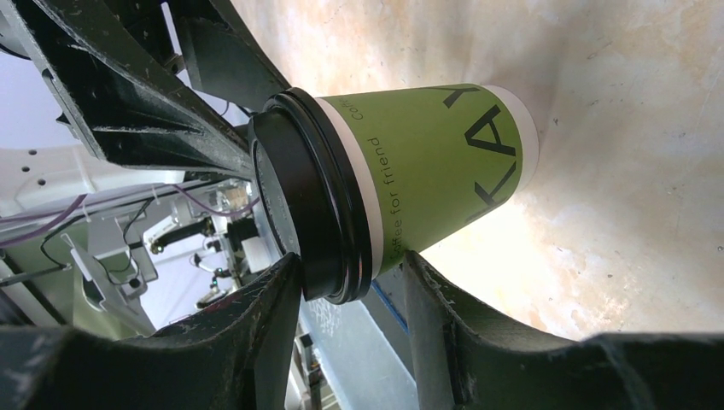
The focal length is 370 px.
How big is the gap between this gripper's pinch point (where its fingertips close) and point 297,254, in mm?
29

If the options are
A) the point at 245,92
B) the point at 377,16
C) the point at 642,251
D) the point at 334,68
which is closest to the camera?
the point at 642,251

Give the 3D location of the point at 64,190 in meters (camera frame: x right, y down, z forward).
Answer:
(-0.344, -0.019, 0.421)

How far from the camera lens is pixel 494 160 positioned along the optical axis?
6.11 inches

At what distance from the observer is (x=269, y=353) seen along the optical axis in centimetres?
9.1

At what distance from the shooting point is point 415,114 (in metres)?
0.14

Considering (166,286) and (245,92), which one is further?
(166,286)

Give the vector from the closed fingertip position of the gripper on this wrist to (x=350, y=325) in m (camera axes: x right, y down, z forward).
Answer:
(-0.013, 0.147, 0.378)

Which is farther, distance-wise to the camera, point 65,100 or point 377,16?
point 377,16

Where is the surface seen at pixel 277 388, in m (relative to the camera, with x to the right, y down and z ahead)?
(-0.024, 0.051, 0.103)

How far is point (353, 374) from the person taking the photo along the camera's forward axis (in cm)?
59.8

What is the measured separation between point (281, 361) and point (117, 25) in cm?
14.1

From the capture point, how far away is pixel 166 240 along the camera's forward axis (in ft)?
4.73

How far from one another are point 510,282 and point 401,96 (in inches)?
5.22

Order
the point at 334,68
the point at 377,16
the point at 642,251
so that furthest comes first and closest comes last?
the point at 334,68 > the point at 377,16 > the point at 642,251

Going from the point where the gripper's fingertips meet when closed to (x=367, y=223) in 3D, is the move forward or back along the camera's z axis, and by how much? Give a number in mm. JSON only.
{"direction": "back", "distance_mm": 27}

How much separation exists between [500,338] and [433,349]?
0.091 feet

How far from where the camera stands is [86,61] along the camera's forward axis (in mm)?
152

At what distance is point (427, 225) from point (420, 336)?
0.148ft

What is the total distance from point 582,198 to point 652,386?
0.496ft

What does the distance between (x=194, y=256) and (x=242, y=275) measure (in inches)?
37.66

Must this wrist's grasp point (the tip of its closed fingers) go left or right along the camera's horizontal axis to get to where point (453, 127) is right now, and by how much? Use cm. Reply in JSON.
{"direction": "right", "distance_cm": 4.0}

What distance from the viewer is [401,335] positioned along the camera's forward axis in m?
0.37

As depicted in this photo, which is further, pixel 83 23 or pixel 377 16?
pixel 377 16

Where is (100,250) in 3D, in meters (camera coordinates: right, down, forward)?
(-0.610, 0.100, 0.849)

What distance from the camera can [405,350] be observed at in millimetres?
379

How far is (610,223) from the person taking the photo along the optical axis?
154 millimetres
